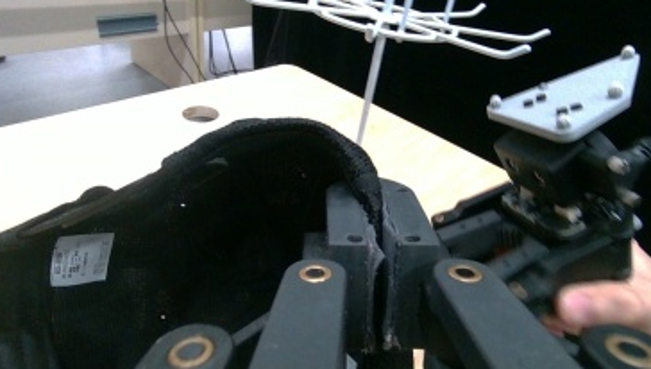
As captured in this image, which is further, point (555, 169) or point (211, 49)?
point (211, 49)

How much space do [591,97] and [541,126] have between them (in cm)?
2.6

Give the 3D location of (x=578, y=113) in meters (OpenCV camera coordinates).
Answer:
(0.115, -0.032, 0.175)

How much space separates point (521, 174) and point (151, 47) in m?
1.88

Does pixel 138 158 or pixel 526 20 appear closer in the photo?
pixel 138 158

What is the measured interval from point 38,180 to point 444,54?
109.9 cm

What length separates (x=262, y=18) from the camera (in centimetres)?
148.0

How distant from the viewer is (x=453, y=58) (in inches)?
45.95

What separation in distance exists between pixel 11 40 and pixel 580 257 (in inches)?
58.26

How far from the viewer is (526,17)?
102.0 cm

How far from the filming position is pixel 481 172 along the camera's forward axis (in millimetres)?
512

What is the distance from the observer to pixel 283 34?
1.47m

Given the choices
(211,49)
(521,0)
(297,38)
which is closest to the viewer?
(521,0)

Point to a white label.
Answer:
[81,260]

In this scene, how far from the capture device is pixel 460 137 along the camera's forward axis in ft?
4.07

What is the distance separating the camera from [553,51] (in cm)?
101.4

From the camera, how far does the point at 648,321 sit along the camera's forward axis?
0.569 ft

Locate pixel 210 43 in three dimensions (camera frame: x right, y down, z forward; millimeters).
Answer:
(-490, -597, 1654)
